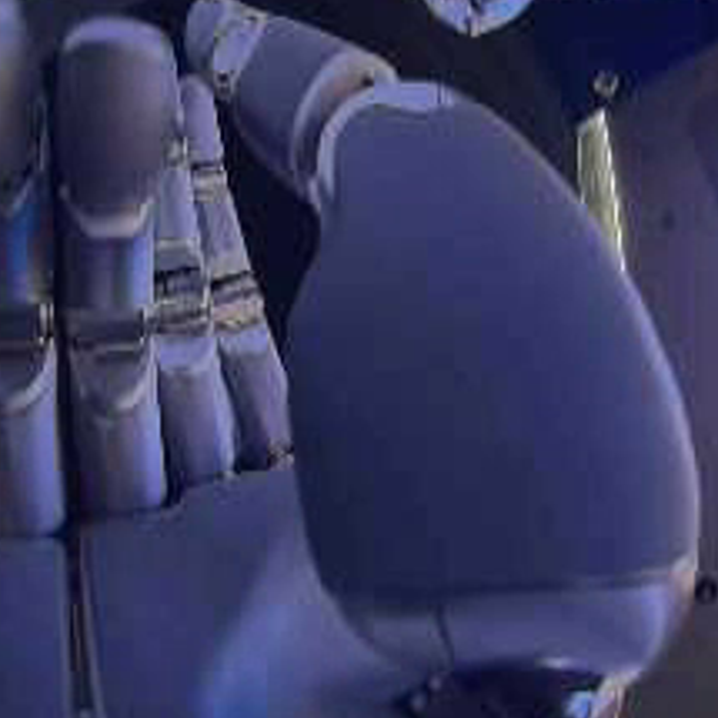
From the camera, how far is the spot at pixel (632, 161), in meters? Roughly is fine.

2.15 meters.

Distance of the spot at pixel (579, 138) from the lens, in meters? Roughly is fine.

2.55 meters.

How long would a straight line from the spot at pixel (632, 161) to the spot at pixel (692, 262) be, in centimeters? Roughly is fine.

72 centimeters.

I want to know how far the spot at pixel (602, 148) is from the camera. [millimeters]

2363 millimeters.

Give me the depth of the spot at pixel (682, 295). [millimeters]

1660 millimeters.

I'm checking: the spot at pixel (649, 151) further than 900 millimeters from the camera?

Yep.

